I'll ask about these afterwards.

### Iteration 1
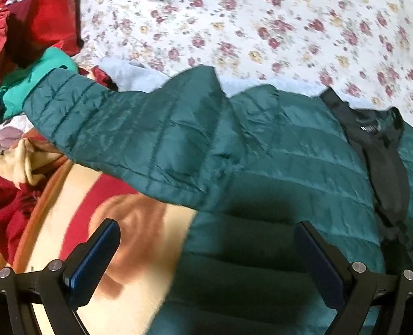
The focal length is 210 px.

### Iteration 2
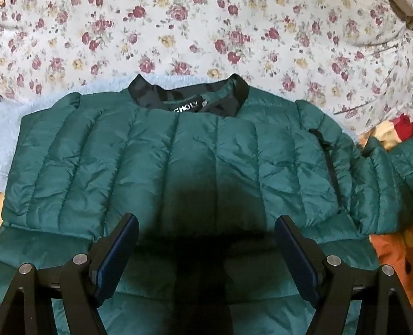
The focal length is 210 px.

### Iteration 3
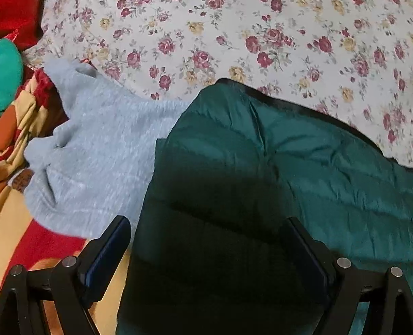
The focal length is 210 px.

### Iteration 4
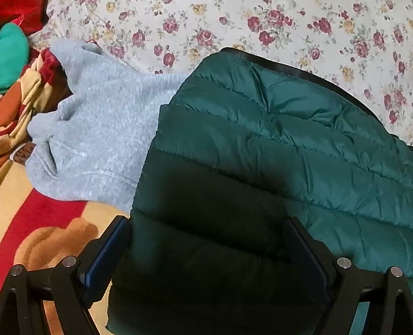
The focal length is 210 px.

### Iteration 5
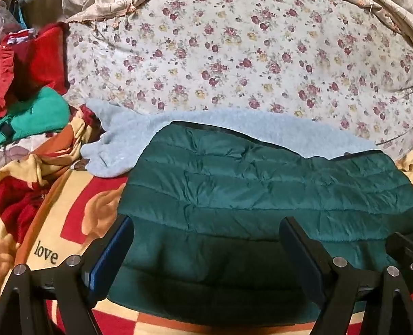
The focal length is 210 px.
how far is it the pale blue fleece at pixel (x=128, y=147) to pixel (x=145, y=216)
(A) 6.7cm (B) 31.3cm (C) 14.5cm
B
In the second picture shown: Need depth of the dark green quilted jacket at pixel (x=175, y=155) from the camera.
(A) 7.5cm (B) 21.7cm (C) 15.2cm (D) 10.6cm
B
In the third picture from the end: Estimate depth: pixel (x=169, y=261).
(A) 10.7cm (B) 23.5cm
A
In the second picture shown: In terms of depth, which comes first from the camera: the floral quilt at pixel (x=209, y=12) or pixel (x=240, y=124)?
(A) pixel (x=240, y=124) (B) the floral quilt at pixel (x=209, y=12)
A
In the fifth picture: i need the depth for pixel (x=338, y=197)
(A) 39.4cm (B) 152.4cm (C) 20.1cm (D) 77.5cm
C
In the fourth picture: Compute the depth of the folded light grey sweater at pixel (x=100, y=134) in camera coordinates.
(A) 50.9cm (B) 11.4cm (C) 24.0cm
C
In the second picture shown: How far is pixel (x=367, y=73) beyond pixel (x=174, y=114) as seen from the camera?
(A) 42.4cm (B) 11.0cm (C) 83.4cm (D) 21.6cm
B
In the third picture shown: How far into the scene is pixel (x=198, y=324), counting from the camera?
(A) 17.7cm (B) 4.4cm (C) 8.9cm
C
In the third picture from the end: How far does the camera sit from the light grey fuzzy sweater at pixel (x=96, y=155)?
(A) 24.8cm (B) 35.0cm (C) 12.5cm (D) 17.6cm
A
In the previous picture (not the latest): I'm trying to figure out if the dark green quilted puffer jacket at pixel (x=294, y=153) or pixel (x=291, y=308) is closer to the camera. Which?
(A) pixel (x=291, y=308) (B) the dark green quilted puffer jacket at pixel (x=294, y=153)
A
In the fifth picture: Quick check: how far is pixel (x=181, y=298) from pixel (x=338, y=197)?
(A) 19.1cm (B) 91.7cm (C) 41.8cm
A
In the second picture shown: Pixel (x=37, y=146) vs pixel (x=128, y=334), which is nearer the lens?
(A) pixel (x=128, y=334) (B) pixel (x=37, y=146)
A
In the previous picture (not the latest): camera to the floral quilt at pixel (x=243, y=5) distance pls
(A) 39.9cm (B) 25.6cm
B
